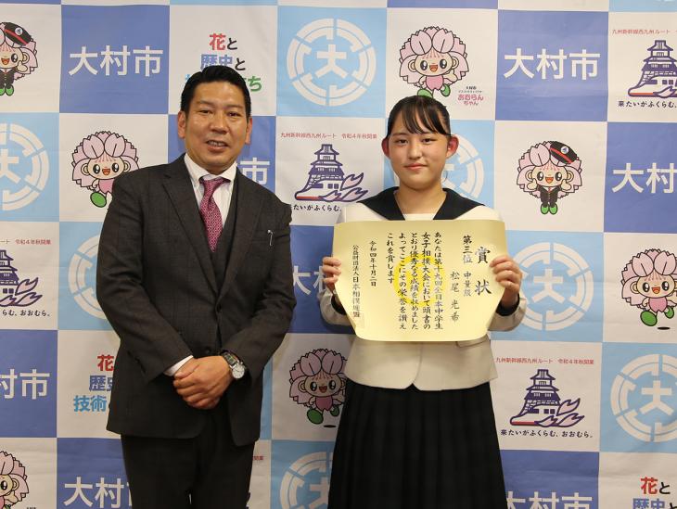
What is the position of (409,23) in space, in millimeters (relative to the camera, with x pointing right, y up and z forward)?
(265, 861, 2131)

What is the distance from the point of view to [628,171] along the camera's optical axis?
2.14 m

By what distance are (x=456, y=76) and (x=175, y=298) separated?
4.30ft

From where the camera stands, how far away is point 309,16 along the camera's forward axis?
2.13 metres

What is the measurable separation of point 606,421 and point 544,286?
0.55m

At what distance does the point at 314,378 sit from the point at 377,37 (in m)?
1.30

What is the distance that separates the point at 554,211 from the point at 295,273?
3.29 ft

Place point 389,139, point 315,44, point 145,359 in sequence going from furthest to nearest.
1. point 315,44
2. point 389,139
3. point 145,359

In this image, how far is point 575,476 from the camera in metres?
2.15

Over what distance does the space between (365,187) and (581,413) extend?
1.17 metres

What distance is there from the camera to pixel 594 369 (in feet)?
7.05

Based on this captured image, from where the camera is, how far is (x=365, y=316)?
168 cm

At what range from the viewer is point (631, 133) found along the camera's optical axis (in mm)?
2137

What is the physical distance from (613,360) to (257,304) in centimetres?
137

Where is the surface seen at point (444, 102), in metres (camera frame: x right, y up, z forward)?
(0.40, 0.57, 2.14)

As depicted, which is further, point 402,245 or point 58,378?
point 58,378

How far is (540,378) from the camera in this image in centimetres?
215

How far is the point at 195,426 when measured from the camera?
61.7 inches

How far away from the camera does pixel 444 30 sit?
213 centimetres

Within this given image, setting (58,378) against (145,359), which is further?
(58,378)

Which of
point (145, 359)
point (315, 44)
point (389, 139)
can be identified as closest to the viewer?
point (145, 359)

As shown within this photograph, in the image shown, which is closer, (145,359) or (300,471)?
(145,359)

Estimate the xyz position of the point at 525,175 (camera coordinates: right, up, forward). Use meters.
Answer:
(0.70, 0.30, 2.14)
